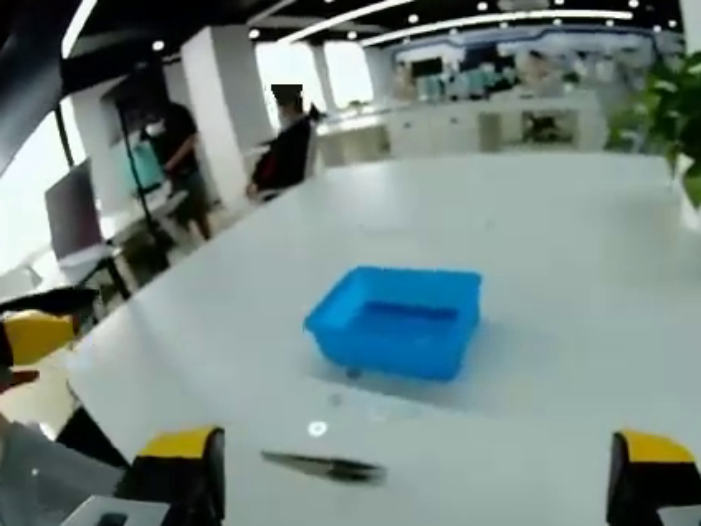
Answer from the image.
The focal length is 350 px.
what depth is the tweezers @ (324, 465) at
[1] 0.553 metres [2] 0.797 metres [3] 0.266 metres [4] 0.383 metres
[3] 0.266 metres
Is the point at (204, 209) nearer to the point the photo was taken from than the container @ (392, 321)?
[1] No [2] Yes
[1] No
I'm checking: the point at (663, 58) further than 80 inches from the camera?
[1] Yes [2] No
[1] Yes
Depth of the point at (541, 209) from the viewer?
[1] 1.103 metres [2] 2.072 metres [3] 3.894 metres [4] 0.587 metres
[4] 0.587 metres
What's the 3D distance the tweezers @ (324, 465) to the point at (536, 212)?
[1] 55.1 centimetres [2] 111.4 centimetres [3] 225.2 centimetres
[1] 55.1 centimetres
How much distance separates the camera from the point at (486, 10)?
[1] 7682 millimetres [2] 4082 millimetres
[2] 4082 millimetres
